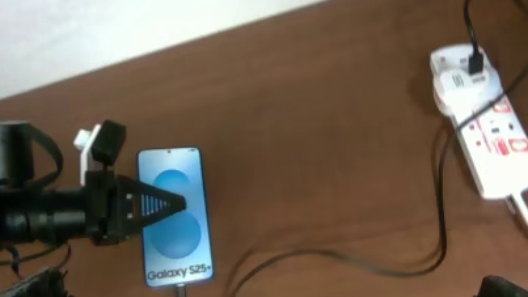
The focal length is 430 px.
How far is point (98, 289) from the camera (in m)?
0.535
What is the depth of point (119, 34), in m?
0.713
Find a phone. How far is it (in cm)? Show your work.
Pixel: (177, 237)
Edge pixels: (170, 149), (179, 283)
Apparent size = √((179 − 170)² + (283 − 149)²) = 134 px
True size ≈ 15.2 cm
Depth = focal length × true size / apparent size = 430 × 15.2 / 134 = 48.8 cm
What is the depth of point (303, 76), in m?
0.631
